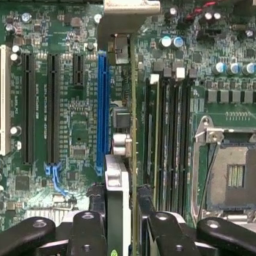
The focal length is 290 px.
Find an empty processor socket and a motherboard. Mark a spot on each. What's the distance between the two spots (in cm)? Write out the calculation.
Empty processor socket: at (233, 174), depth ≈ 24.7 cm
Motherboard: at (67, 134), depth ≈ 24.0 cm
Difference across the image ≈ 14.6 cm
Depth difference = 24.7 - 24.0 = 0.7 cm
Distance = √(difference across the image² + depth difference²) = √(14.6² + 0.7²) = 14.6 cm
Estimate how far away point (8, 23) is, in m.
0.231
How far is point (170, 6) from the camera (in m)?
0.237
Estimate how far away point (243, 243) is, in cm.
8.8
